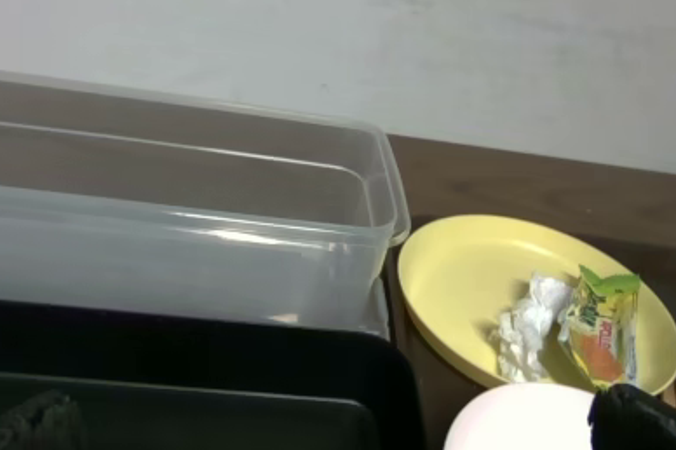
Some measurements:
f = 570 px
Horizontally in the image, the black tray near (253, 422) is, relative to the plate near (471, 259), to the left.
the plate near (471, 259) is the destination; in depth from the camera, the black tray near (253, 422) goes farther
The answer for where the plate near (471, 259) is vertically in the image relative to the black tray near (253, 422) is up.
